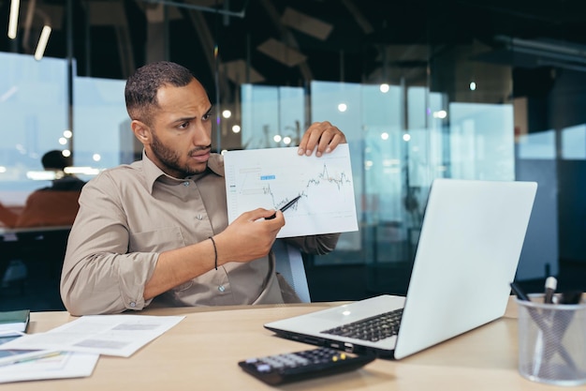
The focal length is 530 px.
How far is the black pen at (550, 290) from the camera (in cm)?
77.8
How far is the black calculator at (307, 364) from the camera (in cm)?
79.4
